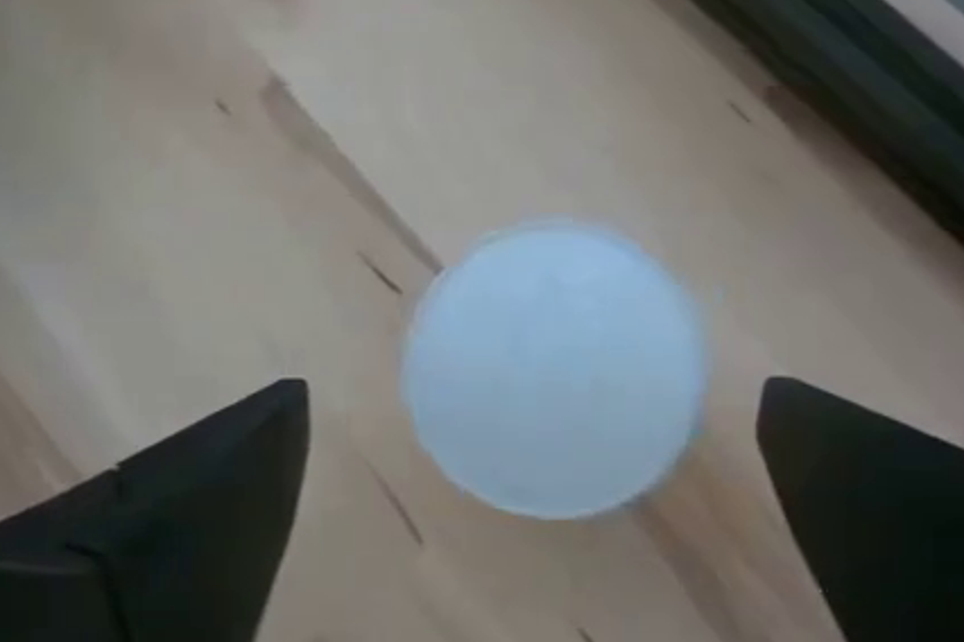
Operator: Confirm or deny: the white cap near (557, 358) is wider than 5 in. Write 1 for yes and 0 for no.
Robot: 0
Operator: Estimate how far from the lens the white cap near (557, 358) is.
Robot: 4.5 in
